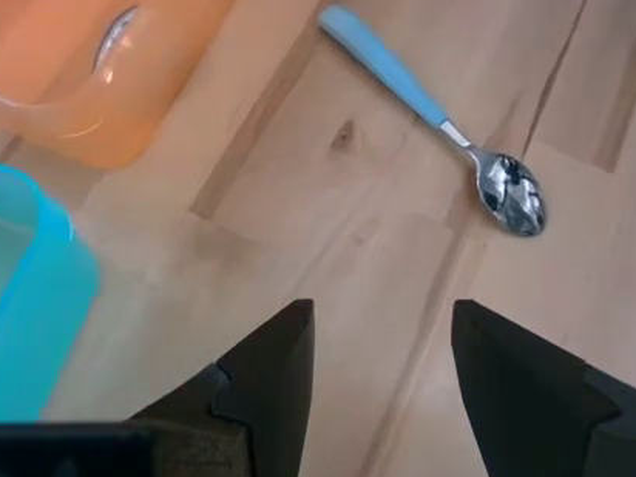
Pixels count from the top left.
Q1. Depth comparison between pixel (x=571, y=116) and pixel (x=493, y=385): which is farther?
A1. pixel (x=571, y=116)

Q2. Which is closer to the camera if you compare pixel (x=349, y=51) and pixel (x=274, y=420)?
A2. pixel (x=274, y=420)

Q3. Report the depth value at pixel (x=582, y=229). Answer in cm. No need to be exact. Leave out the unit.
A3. 23

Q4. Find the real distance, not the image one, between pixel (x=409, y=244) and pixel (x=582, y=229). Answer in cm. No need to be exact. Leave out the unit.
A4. 8

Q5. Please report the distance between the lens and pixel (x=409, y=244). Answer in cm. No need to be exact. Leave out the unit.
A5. 23

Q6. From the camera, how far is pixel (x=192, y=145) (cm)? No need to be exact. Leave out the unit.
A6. 25

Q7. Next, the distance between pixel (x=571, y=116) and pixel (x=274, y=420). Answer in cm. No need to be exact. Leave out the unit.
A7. 24

